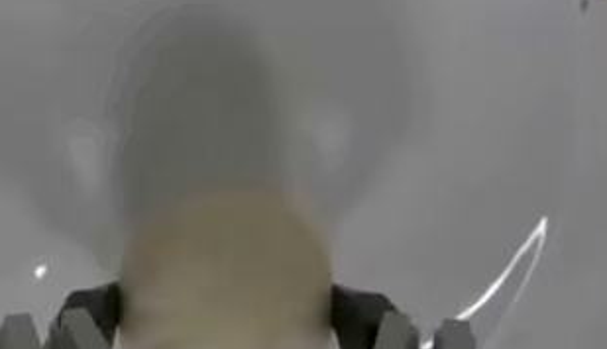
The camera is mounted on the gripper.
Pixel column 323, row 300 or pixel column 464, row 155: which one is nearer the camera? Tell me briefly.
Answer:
Pixel column 323, row 300 is closer to the camera.
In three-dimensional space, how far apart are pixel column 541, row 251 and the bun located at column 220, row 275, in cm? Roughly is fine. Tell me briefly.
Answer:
Approximately 15 cm.
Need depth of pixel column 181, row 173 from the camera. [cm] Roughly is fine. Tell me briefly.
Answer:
I'd say 24 cm.
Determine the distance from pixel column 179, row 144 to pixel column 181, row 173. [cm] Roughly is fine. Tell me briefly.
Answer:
Close to 1 cm.
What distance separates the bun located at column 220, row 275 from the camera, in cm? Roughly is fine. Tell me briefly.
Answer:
The bun located at column 220, row 275 sits about 22 cm away.
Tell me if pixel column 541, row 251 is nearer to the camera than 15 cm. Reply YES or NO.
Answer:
NO
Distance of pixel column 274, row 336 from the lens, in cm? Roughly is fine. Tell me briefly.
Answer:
Around 22 cm.
